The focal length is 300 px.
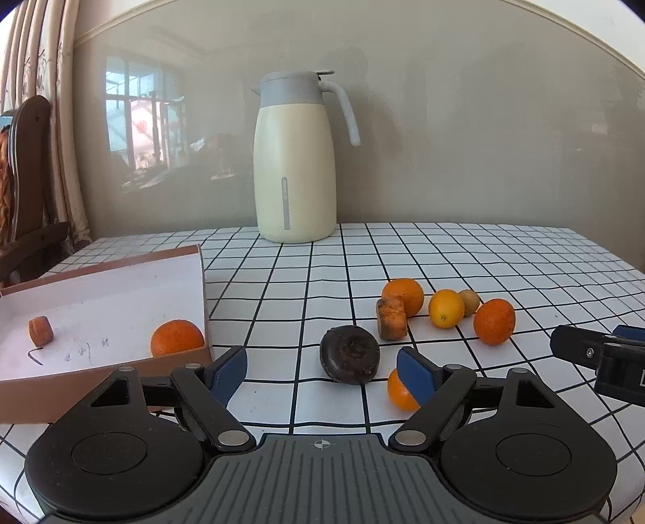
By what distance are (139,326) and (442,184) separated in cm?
56.4

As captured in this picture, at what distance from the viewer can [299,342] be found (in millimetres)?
250

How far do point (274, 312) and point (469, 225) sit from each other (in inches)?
17.63

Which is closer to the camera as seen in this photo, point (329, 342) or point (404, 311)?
point (329, 342)

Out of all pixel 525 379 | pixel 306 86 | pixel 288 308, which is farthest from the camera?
pixel 306 86

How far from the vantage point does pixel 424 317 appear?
27.3 cm

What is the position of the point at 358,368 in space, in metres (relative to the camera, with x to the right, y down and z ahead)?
(0.024, 0.059, 0.193)

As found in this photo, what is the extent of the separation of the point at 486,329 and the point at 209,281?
12.17 inches

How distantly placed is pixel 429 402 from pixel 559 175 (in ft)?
2.432

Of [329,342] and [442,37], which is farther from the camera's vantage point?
[442,37]

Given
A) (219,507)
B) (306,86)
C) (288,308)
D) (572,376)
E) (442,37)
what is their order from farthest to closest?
(442,37)
(306,86)
(288,308)
(572,376)
(219,507)

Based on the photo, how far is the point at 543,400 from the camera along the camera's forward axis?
0.226ft

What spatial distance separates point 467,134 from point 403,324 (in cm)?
48.0

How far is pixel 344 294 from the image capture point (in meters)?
0.322

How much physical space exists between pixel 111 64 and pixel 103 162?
0.247 m

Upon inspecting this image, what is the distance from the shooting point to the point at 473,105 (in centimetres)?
47.7

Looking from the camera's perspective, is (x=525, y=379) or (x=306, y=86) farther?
(x=306, y=86)

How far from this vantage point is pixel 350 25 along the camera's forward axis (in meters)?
0.424

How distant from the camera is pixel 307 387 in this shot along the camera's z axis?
0.663ft

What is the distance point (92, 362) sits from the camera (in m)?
0.207

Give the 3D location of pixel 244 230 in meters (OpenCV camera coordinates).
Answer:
(-0.146, -0.091, 0.547)

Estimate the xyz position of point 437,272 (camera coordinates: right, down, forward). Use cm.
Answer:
(14.5, -0.8, 36.2)

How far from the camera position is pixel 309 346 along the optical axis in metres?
0.245
